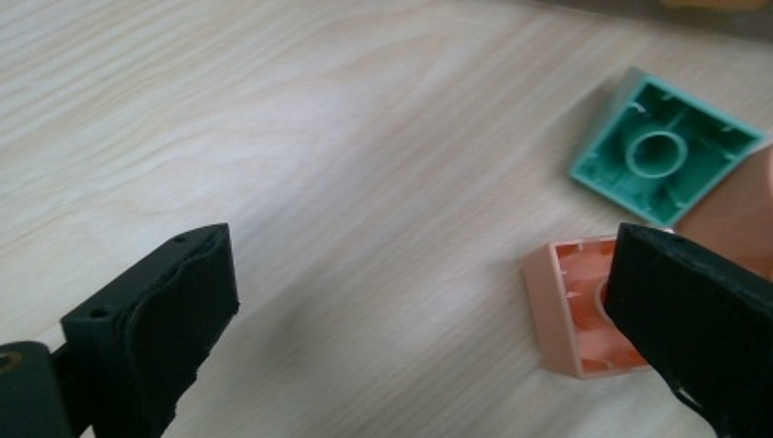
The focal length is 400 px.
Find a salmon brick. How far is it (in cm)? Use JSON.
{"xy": [586, 311], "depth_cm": 9.2}
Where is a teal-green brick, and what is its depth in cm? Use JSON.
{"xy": [666, 148], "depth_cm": 10.9}
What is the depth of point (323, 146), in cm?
12.7
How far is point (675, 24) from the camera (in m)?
0.141
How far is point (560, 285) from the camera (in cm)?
9.4
